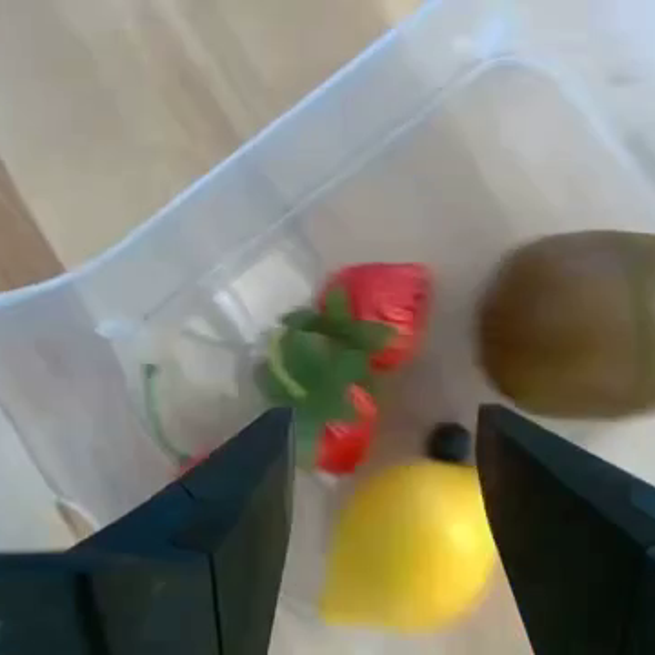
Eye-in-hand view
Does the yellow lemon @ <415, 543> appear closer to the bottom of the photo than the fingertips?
Yes.

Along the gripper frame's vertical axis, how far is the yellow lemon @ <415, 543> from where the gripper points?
Down: 5.1 cm.

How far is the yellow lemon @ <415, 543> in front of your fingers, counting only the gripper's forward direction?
About 2.8 cm.

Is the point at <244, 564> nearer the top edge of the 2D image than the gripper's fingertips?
No.

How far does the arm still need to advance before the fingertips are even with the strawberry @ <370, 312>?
About 4.6 cm.

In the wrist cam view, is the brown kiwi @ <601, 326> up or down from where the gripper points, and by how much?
Up: 0.6 cm.

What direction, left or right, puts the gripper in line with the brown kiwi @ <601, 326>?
Right.

